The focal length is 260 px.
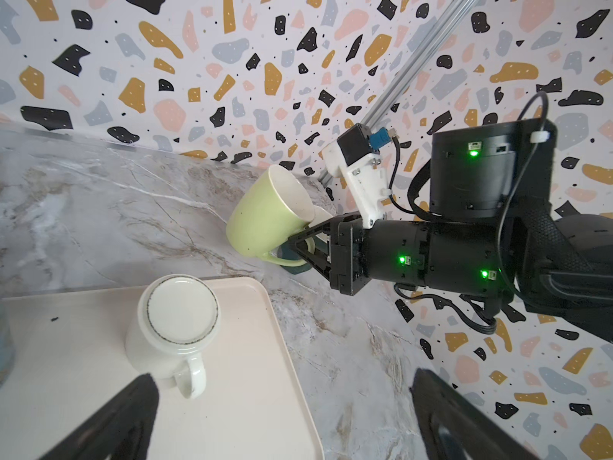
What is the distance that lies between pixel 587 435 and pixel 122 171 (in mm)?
923

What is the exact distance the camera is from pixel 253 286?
414 millimetres

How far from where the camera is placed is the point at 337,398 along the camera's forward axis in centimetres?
39.3

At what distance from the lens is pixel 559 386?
519mm

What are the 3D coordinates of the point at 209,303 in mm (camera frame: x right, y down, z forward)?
(-106, 74, 269)

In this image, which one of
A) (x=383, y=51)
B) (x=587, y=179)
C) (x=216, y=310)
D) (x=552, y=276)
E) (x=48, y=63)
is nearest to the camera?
(x=552, y=276)

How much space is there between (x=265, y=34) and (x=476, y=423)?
53.5 cm

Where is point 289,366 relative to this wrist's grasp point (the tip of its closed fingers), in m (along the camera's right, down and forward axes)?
(-0.020, 0.132, 0.274)

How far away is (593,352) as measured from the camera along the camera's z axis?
1.621 feet

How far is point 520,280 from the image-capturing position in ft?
0.635

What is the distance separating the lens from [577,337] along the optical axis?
506 mm

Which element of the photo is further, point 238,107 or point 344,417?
point 238,107

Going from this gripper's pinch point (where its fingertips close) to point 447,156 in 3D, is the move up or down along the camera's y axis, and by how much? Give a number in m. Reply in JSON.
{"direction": "up", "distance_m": 0.103}

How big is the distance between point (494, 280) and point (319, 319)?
314mm

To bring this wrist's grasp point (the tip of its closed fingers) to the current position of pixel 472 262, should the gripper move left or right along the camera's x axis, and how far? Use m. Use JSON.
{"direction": "right", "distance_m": 0.132}

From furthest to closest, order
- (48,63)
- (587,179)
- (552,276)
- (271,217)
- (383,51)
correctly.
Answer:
(383,51), (587,179), (48,63), (271,217), (552,276)

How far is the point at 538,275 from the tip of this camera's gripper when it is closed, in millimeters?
184

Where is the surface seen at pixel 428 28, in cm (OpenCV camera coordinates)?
(27.4, -42.8, 62.7)

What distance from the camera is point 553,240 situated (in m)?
0.183

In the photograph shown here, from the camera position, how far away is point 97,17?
1.055 ft

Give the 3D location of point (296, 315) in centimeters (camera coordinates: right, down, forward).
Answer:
(-1.9, 14.0, 44.1)

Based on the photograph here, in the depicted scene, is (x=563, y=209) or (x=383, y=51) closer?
(x=563, y=209)

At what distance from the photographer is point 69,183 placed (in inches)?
13.13

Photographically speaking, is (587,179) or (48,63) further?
(587,179)

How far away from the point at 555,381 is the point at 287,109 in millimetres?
744

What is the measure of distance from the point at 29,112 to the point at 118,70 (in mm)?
138

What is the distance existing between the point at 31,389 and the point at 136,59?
1.335 ft
